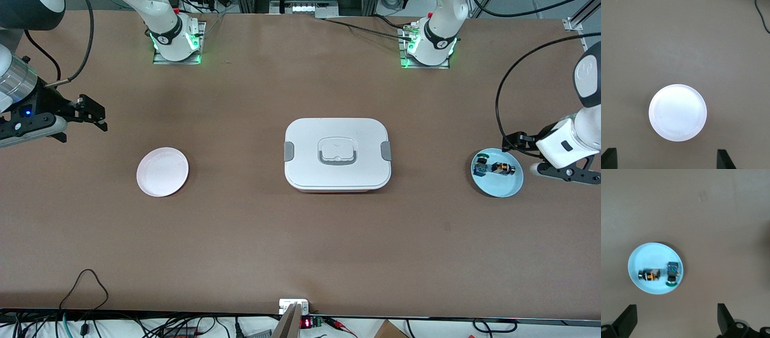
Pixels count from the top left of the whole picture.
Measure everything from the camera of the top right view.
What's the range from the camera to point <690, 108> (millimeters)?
555 mm.
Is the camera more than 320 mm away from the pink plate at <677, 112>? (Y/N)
Y.
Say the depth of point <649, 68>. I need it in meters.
0.555 m.
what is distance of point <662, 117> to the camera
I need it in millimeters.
551 mm.
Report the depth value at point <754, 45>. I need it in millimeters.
559 mm.
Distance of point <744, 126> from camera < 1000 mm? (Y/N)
Y.
